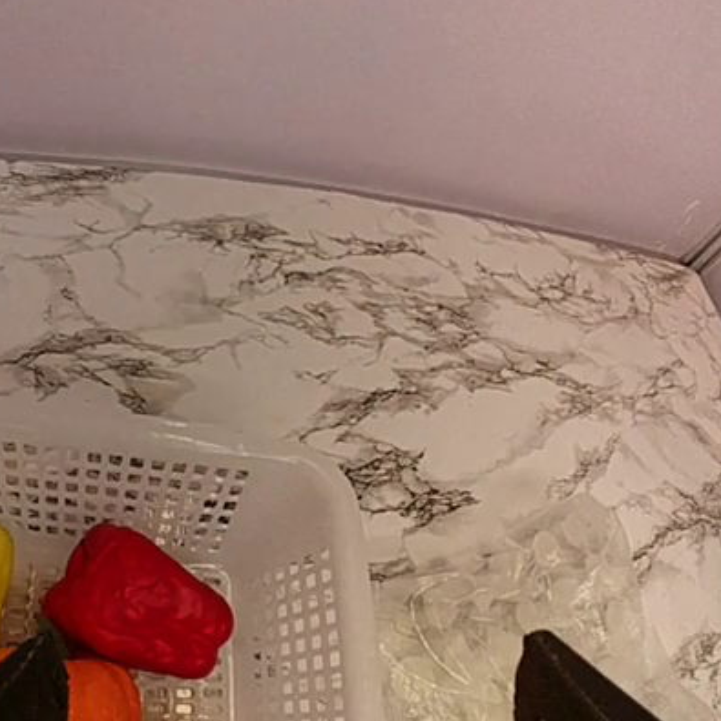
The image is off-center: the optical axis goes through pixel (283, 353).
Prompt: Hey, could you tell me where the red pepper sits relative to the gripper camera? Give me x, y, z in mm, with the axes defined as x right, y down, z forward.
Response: (-72, 115, 264)

